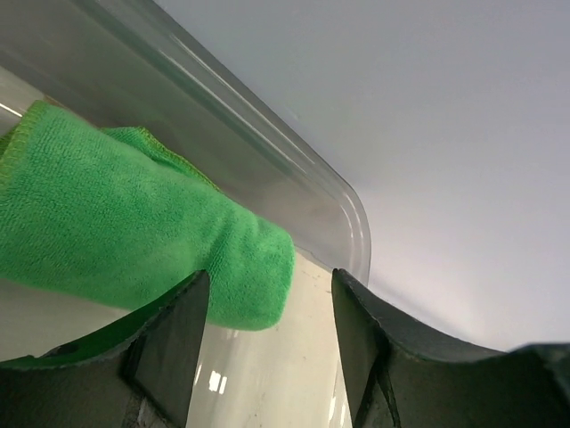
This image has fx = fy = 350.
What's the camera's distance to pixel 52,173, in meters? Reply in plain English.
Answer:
The depth of pixel 52,173 is 0.136 m.
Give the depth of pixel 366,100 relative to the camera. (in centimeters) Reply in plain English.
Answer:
Pixel 366,100 appears at a camera distance of 17.6 cm.
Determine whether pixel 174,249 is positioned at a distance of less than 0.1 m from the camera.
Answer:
No
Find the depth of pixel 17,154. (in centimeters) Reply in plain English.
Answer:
The estimated depth of pixel 17,154 from the camera is 12.8 cm.
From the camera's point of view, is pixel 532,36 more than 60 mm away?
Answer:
Yes
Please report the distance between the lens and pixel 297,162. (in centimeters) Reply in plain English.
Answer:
The estimated depth of pixel 297,162 from the camera is 21.7 cm.
